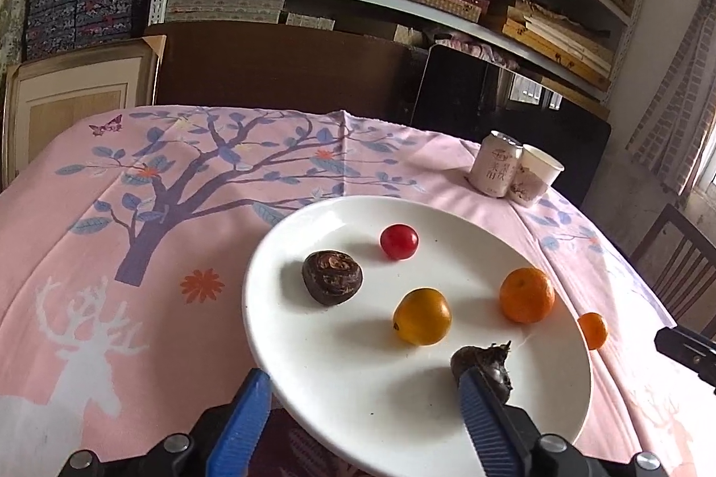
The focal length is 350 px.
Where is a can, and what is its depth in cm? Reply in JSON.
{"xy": [497, 160], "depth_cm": 45.4}
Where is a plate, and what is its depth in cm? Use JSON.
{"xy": [376, 399], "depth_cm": 19.8}
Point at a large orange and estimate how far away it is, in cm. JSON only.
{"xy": [525, 294], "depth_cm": 25.4}
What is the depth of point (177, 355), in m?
0.188
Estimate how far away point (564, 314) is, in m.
0.264
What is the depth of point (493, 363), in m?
0.202
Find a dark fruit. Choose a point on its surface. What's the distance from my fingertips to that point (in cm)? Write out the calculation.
Where the fingertips would meet: pixel (363, 378), depth: about 13.1 cm
Dark fruit: pixel (332, 276), depth: about 23.2 cm
Ahead = object depth - fingertip depth = 23.2 - 13.1 = 10.1 cm
Right of the fingertips: about -2.0 cm
Down from the fingertips: about -4.2 cm
Distance = sqrt(ahead^2 + right^2 + down^2) = sqrt(10.1^2 + (-2.0)^2 + (-4.2)^2) = 11.1 cm
